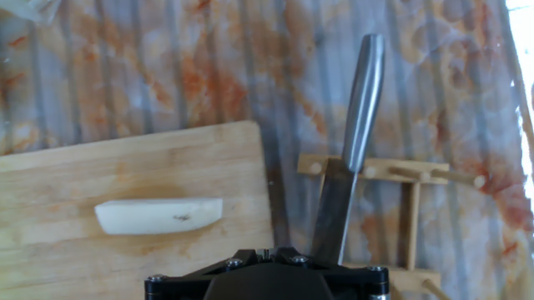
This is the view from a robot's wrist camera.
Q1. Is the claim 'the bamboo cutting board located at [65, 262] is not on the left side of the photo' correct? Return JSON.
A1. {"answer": "no"}

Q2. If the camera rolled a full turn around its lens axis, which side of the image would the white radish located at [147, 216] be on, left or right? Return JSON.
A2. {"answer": "left"}

